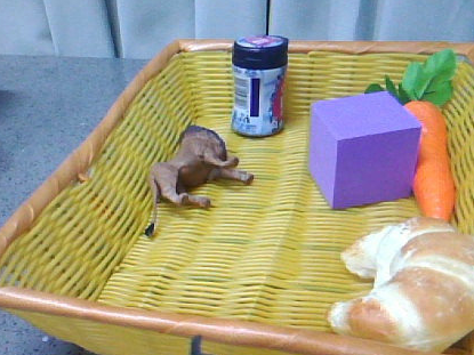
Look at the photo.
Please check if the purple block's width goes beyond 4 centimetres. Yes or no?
Yes
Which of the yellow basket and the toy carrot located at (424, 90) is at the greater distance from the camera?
In this photo, of the yellow basket and the toy carrot located at (424, 90), the more distant one is the toy carrot.
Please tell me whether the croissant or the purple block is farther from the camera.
Depth comparison of the croissant and the purple block: the farther is the purple block.
